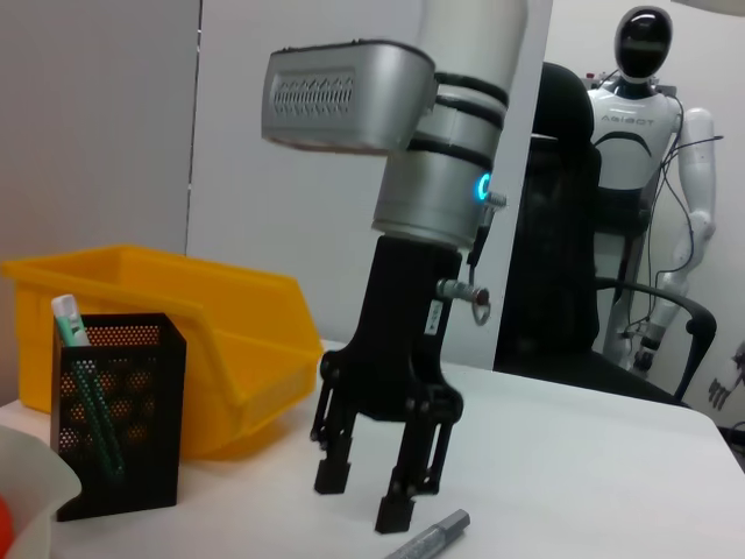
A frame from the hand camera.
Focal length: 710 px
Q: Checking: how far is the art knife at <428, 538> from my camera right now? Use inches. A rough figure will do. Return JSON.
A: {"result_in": 17}
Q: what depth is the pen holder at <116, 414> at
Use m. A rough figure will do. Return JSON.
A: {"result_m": 0.43}
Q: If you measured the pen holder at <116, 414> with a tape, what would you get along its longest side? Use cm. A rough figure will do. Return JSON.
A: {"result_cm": 13}
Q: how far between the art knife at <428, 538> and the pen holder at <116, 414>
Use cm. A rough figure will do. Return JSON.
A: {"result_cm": 20}
